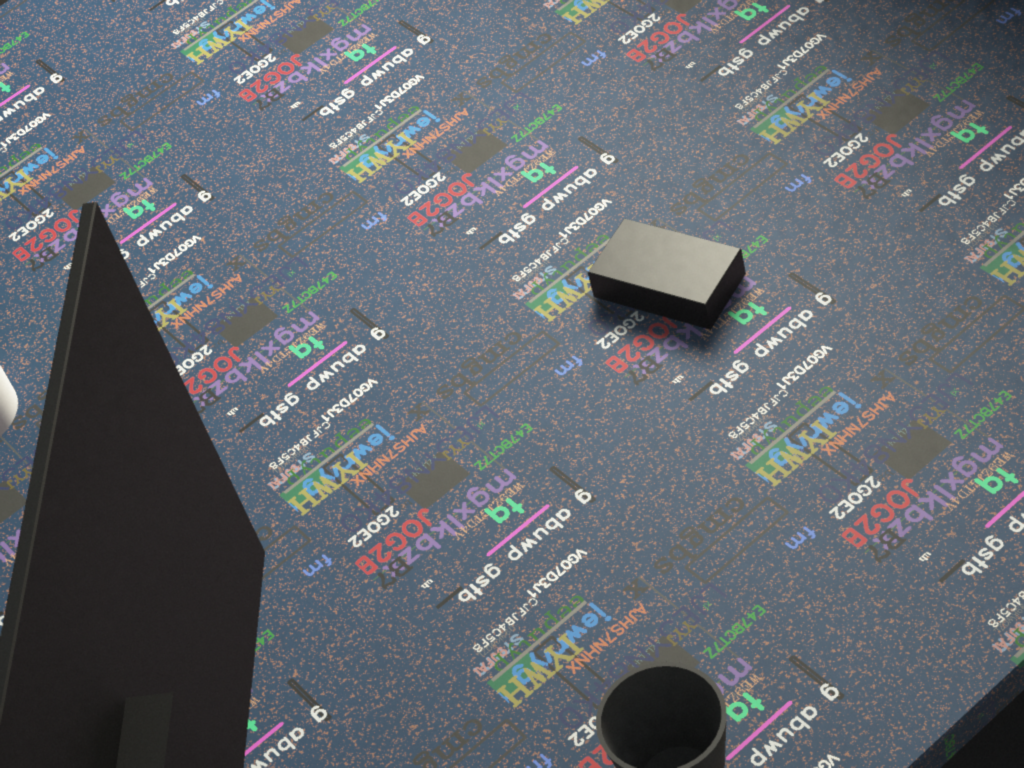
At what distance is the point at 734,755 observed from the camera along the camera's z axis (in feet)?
4.459

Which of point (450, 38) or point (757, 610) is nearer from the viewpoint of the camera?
point (757, 610)

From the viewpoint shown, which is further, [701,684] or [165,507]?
[701,684]

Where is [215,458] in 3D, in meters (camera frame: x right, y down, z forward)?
(-0.178, 0.045, 1.338)

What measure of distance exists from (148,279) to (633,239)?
1.282ft

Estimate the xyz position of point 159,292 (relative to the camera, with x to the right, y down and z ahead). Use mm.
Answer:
(-273, -71, 1728)

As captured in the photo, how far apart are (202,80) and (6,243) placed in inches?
8.73

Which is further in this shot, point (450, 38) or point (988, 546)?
point (450, 38)

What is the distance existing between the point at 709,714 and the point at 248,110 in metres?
0.751

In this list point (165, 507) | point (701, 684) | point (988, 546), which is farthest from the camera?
point (988, 546)

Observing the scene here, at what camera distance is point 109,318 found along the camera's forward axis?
1181 mm

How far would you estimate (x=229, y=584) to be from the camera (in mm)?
1334

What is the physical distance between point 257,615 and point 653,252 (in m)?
0.419

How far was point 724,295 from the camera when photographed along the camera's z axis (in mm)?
1591

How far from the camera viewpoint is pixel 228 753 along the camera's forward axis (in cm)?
129.0

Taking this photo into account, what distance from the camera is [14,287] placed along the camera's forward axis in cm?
176.6

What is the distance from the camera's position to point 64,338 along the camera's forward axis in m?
1.121

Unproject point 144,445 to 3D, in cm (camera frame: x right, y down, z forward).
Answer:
(-20.0, 3.3, 121.2)

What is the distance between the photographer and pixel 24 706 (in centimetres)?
100.2

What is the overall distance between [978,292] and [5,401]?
28.09 inches

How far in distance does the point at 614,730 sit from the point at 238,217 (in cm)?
62.1

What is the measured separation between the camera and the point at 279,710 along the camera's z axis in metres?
1.449

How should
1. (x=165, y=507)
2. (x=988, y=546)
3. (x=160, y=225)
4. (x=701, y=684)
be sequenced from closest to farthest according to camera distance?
(x=165, y=507)
(x=701, y=684)
(x=988, y=546)
(x=160, y=225)
